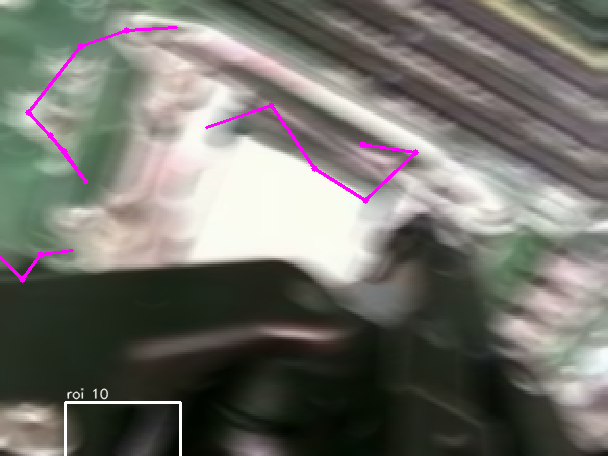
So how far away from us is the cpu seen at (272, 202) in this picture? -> about 20.8 cm
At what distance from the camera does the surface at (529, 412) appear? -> about 11.3 cm
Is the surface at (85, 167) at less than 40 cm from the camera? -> yes
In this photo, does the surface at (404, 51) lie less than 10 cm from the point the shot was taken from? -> no
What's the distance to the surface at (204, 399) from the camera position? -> about 11.0 cm
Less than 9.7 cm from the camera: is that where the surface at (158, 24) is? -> no
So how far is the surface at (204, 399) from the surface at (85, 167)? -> about 12.4 cm
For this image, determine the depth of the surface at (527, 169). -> about 20.2 cm
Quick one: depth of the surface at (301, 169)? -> about 20.3 cm
